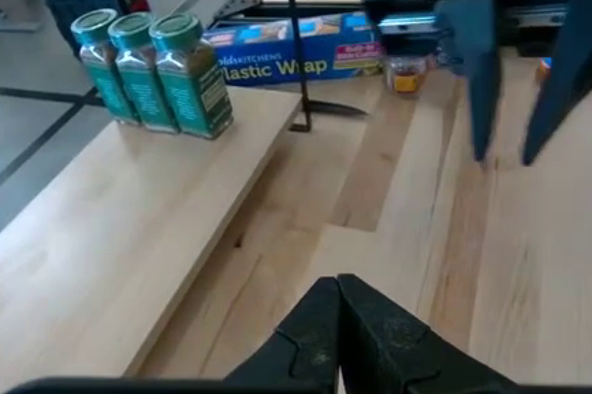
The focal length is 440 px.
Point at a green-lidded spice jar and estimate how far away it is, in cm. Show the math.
Pixel: (189, 71)
Opposite edges: (172, 15), (210, 139)
Size in the image = √((210 − 172)² + (139 − 15)²) = 130 px
True size ≈ 11.2 cm
Distance from the camera = focal length × true size ÷ size in the image = 440 × 11.2 ÷ 130 = 37.9 cm
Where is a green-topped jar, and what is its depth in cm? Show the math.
Pixel: (89, 29)
Opposite edges: (92, 11), (113, 117)
Size in the image = √((113 − 92)² + (117 − 11)²) = 108 px
True size ≈ 10.2 cm
Distance from the camera = focal length × true size ÷ size in the image = 440 × 10.2 ÷ 108 = 41.6 cm
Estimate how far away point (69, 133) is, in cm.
212.5
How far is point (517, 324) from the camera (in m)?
0.311
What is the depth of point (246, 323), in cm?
34.5
